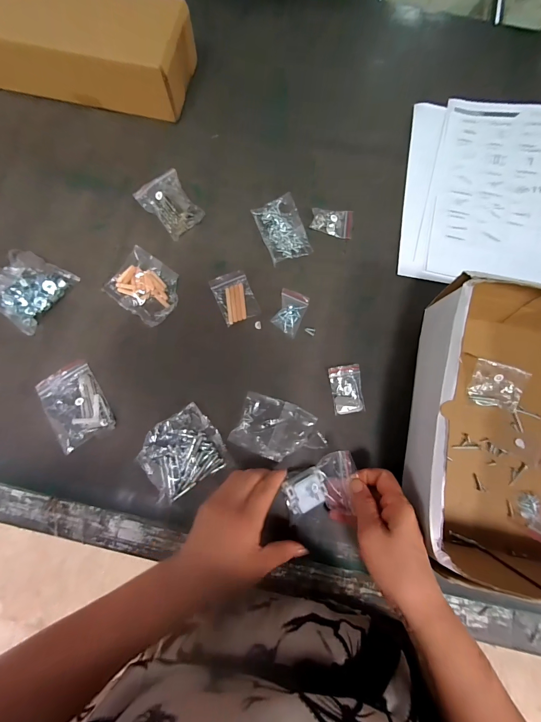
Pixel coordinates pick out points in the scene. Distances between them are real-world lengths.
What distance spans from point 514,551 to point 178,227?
22.75 inches

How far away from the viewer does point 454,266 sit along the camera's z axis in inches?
16.53

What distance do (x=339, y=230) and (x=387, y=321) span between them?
143mm

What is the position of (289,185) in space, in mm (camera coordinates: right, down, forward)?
(27, -258, 455)

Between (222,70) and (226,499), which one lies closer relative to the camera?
(226,499)

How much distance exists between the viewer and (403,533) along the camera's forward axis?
272mm

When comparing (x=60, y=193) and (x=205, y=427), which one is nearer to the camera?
(x=205, y=427)

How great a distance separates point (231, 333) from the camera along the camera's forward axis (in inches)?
16.03

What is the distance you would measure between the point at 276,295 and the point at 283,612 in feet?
1.131

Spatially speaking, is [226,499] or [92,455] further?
[92,455]

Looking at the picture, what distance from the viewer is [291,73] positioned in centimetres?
48.7

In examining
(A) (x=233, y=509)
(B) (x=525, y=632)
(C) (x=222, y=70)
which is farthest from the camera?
(C) (x=222, y=70)

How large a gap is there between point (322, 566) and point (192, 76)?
71.1 cm

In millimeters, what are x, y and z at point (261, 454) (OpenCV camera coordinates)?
(-10, 109, 359)

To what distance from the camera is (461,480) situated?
0.374 meters

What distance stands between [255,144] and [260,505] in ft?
1.626

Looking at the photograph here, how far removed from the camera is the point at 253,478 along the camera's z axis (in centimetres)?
32.2

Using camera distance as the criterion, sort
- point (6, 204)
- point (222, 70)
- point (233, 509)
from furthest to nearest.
point (222, 70), point (6, 204), point (233, 509)

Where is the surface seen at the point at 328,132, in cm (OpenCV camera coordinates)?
(8.8, -34.6, 47.0)

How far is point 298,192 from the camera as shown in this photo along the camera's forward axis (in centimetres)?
45.1

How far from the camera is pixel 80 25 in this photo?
1.444 feet

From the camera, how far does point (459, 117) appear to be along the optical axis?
18.29 inches

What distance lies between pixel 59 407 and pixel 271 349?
27.1cm
